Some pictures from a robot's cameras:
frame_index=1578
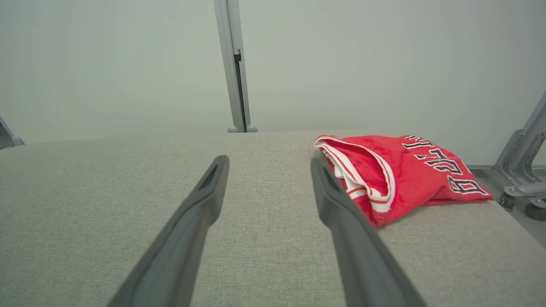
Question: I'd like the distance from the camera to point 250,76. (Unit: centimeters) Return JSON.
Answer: {"result_cm": 66.2}

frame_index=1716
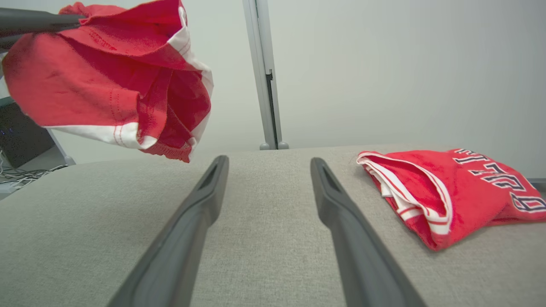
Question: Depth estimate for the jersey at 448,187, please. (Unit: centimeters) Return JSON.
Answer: {"result_cm": 26.2}

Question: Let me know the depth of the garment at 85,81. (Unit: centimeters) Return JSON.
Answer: {"result_cm": 17.1}

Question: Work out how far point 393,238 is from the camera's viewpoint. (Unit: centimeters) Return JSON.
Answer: {"result_cm": 23.5}

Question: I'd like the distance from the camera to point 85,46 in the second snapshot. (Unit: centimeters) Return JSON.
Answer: {"result_cm": 18.0}

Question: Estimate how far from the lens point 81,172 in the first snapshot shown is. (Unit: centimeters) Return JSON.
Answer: {"result_cm": 35.2}

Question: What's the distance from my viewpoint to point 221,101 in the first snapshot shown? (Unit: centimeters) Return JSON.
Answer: {"result_cm": 70.8}

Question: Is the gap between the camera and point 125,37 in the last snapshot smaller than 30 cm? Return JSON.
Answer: {"result": true}

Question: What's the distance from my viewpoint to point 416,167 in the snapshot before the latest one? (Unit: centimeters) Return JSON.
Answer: {"result_cm": 28.8}

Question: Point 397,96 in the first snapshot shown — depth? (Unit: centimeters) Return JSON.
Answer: {"result_cm": 66.7}

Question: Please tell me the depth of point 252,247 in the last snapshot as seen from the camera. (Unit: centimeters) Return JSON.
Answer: {"result_cm": 24.5}

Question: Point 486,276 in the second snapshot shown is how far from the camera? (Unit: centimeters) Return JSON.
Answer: {"result_cm": 18.7}

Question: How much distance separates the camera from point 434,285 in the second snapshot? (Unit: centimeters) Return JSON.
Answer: {"result_cm": 18.9}

